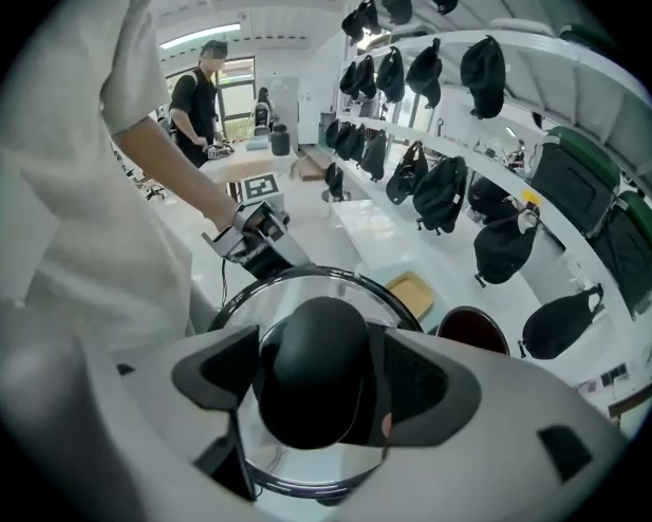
Which is closest to the camera between the spot at (185, 181) and the spot at (460, 244)?
the spot at (185, 181)
How far is the spot at (368, 234) from the spot at (312, 226)?
59.6 centimetres
The spot at (408, 281) or the spot at (368, 234), farther from camera?
the spot at (368, 234)
